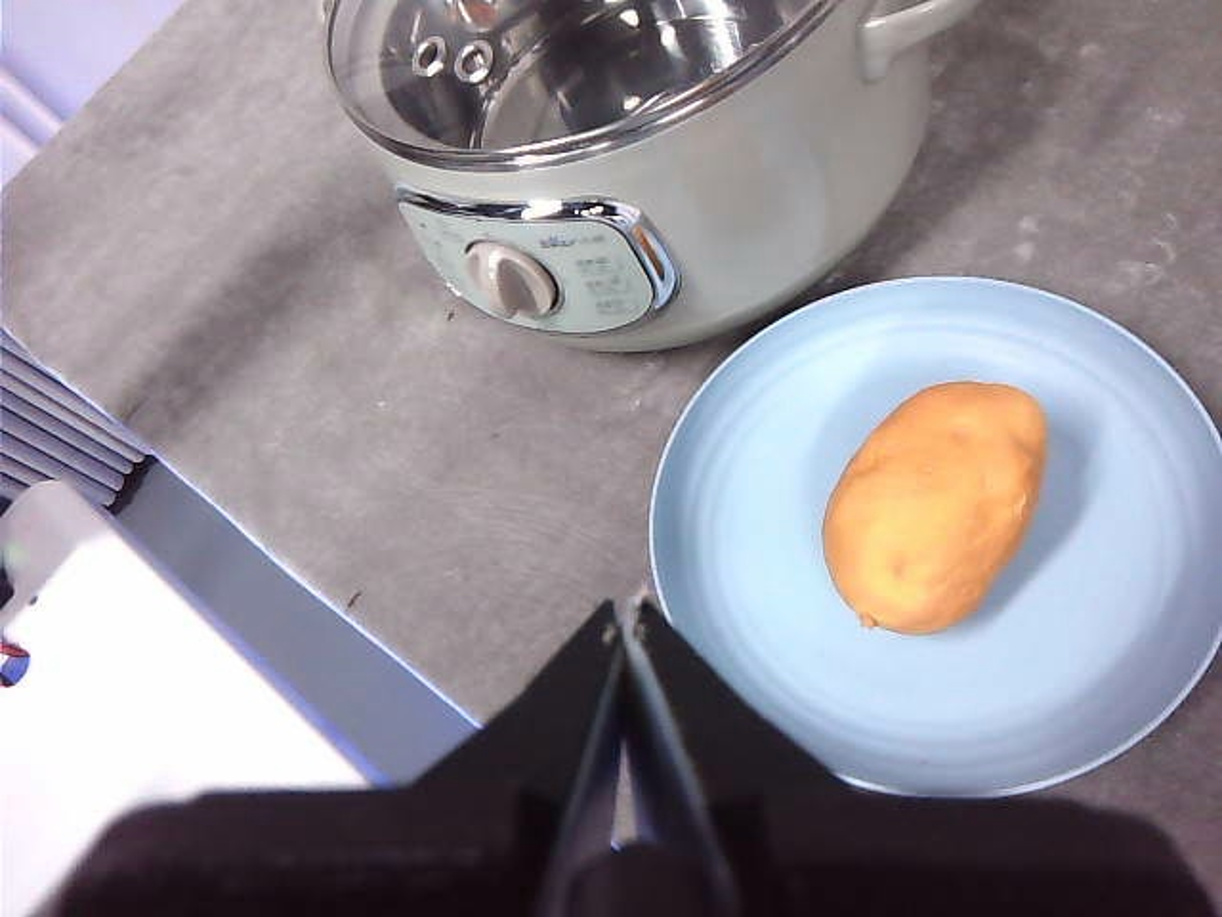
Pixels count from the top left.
Question: Would getting the lid to the potato involve moving it closer to the camera or farther from the camera?
Answer: Closer.

Question: If the fingers spread to 10 centimeters, is the potato too wide for them?
Answer: No.

Question: Would the light-blue plate @ x=1096, y=629 need to be nudged right or left to be horizontally centred in the image?
Answer: Left.

